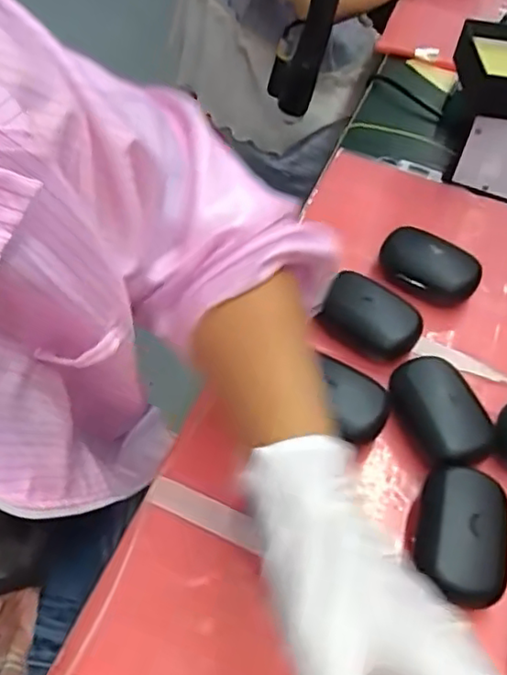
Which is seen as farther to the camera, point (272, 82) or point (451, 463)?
point (272, 82)

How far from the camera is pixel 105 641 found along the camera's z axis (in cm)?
34.8

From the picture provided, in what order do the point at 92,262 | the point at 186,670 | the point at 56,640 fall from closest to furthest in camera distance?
the point at 92,262
the point at 186,670
the point at 56,640

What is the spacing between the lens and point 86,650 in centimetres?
34.6

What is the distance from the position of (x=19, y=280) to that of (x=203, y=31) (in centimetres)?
103.6

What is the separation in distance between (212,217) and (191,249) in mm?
20

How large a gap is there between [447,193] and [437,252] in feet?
0.508

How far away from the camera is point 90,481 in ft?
1.196

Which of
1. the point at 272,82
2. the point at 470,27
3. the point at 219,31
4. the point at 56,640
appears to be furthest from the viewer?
the point at 219,31

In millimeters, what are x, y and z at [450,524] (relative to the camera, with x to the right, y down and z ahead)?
(121, 115, 374)

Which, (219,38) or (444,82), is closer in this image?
(444,82)

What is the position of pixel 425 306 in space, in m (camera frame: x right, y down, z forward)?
(0.150, -0.027, 0.534)

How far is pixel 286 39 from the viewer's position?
2.240ft

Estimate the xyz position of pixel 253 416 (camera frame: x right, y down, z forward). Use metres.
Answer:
(0.000, 0.041, 0.320)

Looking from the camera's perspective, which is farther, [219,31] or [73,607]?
[219,31]

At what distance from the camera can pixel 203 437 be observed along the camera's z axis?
0.442m

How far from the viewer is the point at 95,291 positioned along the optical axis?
0.274 m

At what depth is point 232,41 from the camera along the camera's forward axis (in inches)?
43.15

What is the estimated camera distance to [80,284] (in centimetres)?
26.6

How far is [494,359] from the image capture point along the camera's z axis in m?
0.516

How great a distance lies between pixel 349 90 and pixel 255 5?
0.229 meters

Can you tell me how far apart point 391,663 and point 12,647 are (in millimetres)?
194

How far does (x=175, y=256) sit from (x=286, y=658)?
0.762 ft
